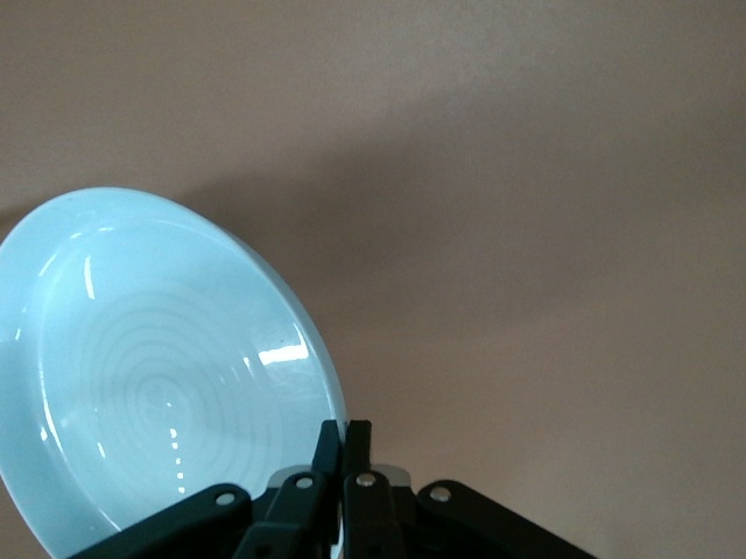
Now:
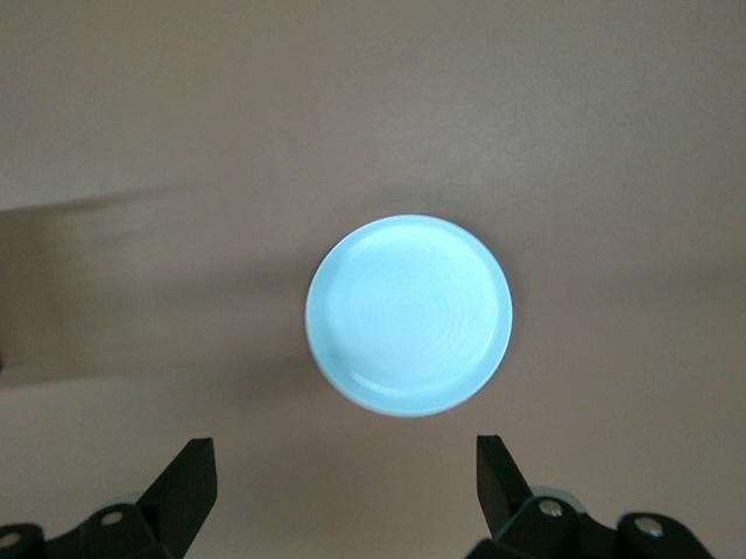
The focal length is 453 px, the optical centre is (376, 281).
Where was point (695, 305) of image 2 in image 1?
[732, 222]
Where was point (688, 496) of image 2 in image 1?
[727, 424]
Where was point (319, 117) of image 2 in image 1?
[245, 64]
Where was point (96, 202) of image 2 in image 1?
[5, 217]
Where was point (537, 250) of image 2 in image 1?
[539, 188]
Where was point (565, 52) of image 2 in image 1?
out of view
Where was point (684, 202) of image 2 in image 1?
[718, 97]
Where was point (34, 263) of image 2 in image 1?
out of view
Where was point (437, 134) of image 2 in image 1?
[397, 62]
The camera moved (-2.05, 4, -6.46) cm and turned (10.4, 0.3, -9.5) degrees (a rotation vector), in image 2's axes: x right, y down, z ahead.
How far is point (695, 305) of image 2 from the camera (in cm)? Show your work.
In image 1: (732, 222)
Lens distortion: small
With the camera's turn undone = (732, 222) rotated by (-10.4, -0.3, 9.5) degrees = (728, 364)
Disparity in y = 364 − 305 = 59 px
Pixels from centre = 364 − 281 = 83 px
Depth = (focal length × move down − pixels from centre × move ahead) / disparity = (453 × 4 − 83 × (-6.46)) / 59 = (1812 − (-536.18)) / 59 = 2348.18 / 59 = 39.8 cm
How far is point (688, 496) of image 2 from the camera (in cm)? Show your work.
In image 1: (727, 424)
Lens distortion: small
With the camera's turn undone = (727, 424) rotated by (-10.4, -0.3, 9.5) degrees = (717, 583)
Disparity in y = 583 − 496 = 87 px
Pixels from centre = 583 − 281 = 302 px
Depth = (focal length × move down − pixels from centre × move ahead) / disparity = (453 × 4 − 302 × (-6.46)) / 87 = (1812 − (-1950.92)) / 87 = 3762.92 / 87 = 43.3 cm
